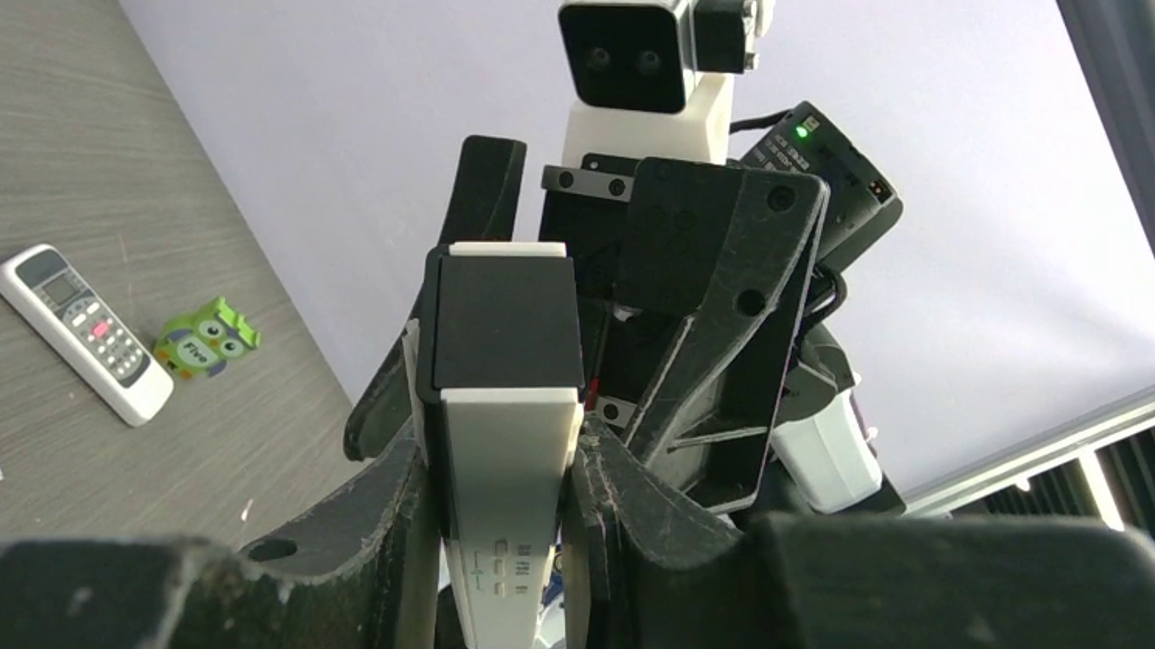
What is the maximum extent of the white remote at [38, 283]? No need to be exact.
Best guess, 5 inches.
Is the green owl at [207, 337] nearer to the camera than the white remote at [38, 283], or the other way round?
Pretty sure it's the white remote.
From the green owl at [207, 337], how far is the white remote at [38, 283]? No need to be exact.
I get 5 inches.
